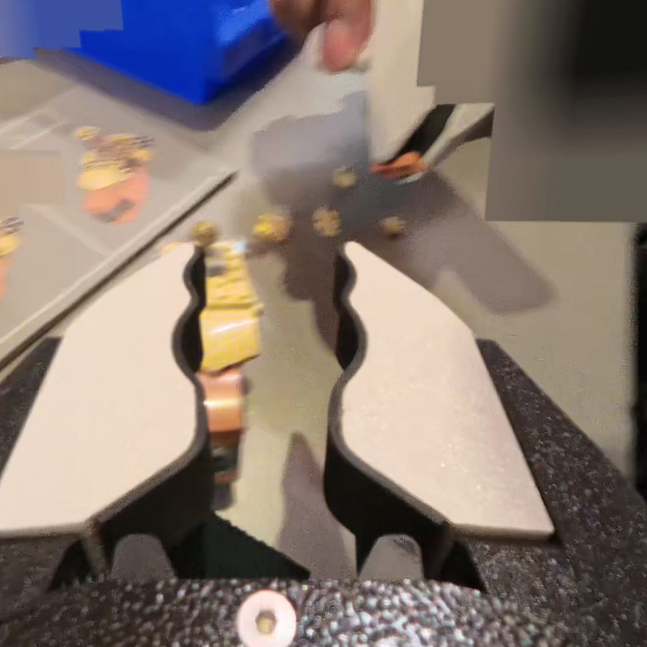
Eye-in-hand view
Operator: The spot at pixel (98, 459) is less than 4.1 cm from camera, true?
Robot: no
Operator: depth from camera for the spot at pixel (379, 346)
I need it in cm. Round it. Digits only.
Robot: 9
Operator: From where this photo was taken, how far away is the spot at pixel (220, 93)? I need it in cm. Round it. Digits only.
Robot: 33
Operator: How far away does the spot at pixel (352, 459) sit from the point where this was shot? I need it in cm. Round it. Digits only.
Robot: 7
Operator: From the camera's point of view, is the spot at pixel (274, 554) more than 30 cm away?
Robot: no
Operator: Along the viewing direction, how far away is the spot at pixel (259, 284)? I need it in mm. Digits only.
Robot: 245
